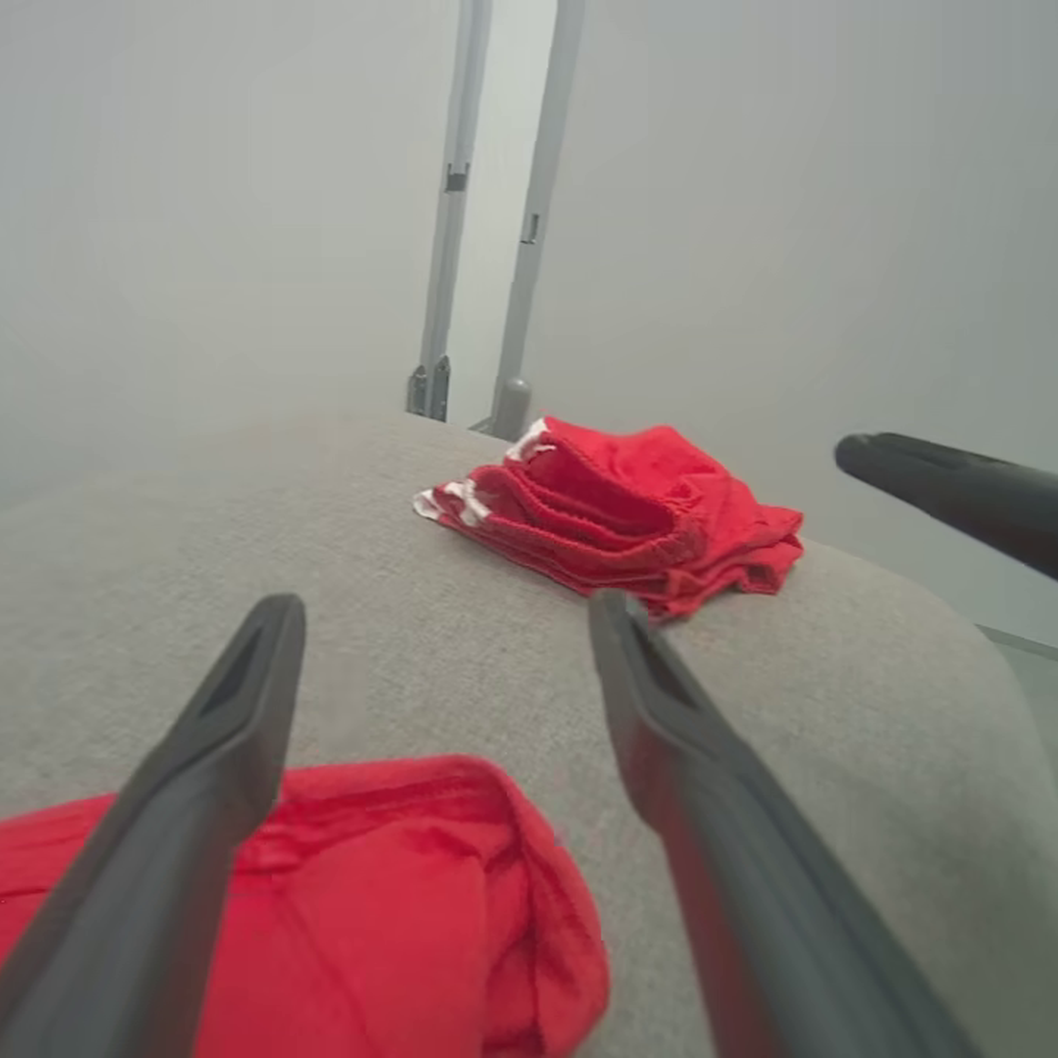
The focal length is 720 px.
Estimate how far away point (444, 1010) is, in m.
0.14
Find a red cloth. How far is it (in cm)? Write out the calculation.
Pixel: (613, 512)
Edge pixels: (507, 455), (781, 583)
Span in the image = √((781 - 507)² + (583 - 455)²) = 302 px
Actual span ≈ 15.4 cm
Depth = focal length × actual span / span in the image = 720 × 15.4 / 302 = 36.7 cm
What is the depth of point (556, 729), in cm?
25.4
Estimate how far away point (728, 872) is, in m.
0.06
